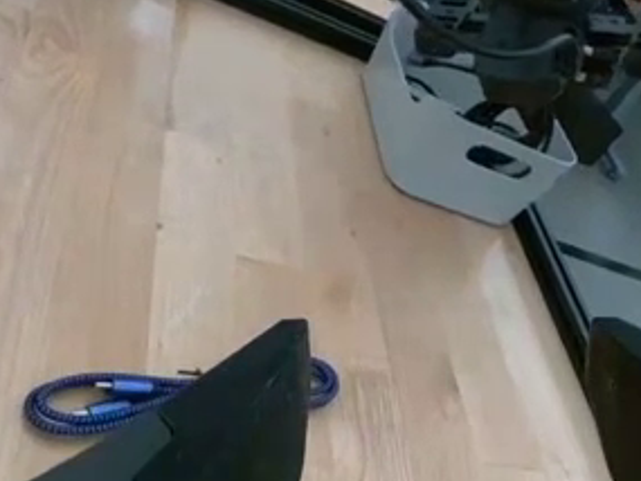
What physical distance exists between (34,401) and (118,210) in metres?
0.129

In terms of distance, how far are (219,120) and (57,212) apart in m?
0.159

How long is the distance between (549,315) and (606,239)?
2.383 meters

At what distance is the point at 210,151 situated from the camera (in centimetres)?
48.0

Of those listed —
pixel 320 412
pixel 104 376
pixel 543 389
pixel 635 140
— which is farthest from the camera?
pixel 635 140

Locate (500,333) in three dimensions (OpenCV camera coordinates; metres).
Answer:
(0.123, 0.063, 0.491)

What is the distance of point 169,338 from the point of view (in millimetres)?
361

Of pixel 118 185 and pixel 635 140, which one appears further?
pixel 635 140

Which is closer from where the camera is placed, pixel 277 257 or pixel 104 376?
pixel 104 376

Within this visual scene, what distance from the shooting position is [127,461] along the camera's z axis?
0.066 meters

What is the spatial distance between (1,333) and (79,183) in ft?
0.363

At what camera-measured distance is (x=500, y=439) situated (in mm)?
419

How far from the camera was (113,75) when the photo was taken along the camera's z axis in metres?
0.487

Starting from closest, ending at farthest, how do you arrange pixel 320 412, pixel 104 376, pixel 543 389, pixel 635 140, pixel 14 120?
pixel 104 376
pixel 320 412
pixel 14 120
pixel 543 389
pixel 635 140

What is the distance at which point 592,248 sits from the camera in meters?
2.611

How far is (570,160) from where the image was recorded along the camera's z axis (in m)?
0.556

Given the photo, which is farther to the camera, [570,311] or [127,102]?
[570,311]

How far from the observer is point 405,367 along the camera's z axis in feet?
1.394

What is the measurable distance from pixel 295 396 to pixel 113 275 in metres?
0.295

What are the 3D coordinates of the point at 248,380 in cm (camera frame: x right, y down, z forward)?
(-0.8, 1.6, 8.3)

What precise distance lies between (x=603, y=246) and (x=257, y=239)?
2486 millimetres

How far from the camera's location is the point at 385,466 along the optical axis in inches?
14.42

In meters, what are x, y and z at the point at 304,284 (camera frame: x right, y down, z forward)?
(-0.008, 0.026, 0.434)
